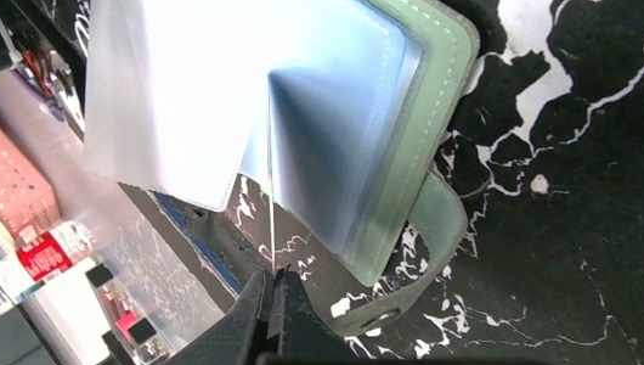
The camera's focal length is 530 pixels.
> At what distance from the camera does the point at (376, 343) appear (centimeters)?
It's 21.0 centimeters away.
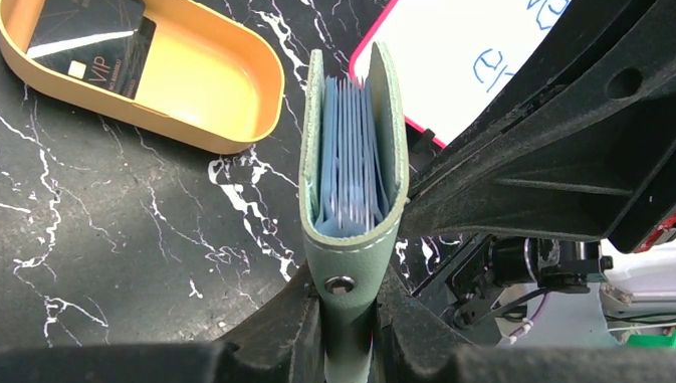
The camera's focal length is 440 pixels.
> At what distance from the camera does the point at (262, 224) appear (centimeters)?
It's 38.3 centimeters away.
